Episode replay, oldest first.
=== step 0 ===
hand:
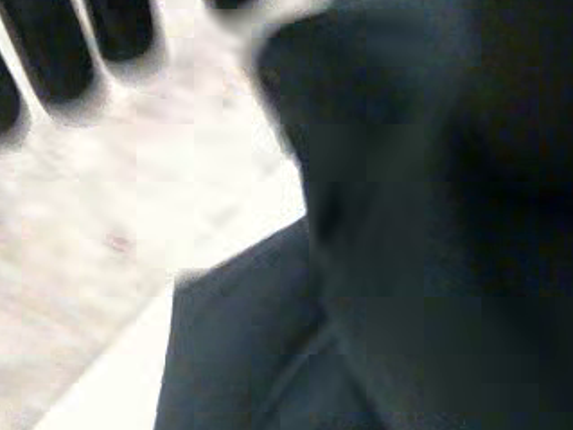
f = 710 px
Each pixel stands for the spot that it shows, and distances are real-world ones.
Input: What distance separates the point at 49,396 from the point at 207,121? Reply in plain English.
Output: About 0.322 meters.
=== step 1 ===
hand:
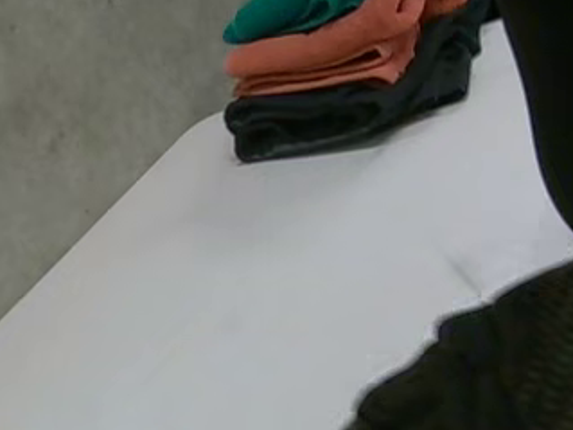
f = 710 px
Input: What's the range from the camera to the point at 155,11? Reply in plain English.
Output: 0.981 meters or so.
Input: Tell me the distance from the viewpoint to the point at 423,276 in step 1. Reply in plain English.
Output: 0.450 meters.
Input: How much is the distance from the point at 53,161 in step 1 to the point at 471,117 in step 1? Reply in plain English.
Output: I get 0.477 meters.
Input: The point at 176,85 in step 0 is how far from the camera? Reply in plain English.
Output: Estimated at 0.742 meters.
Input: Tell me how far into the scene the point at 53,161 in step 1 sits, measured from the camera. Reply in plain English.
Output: Maybe 0.809 meters.
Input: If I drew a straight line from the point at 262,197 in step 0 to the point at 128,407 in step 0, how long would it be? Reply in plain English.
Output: It comes to 0.319 meters.
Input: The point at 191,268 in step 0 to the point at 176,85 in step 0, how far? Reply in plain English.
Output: I get 0.195 meters.
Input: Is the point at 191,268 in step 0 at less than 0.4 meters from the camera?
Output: no
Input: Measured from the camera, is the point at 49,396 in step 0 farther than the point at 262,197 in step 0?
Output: no
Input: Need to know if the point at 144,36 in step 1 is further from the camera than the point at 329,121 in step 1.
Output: yes
